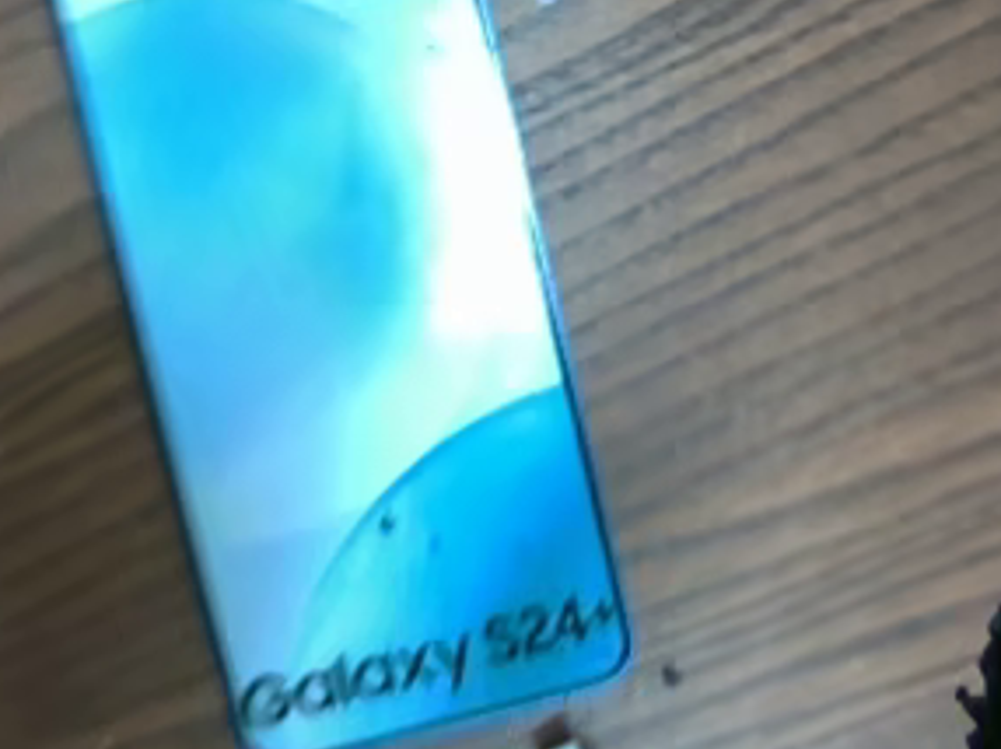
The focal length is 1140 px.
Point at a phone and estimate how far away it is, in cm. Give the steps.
Location: (267, 1)
Endpoints: (140, 355), (545, 256)
Span in the image = √((545 - 140)² + (355 - 256)²) = 417 px
True span ≈ 7.5 cm
Distance = focal length × true span / span in the image = 1140 × 7.5 / 417 = 20.5 cm
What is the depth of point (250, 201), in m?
0.20
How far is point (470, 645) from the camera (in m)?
0.21
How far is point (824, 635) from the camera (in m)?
0.22
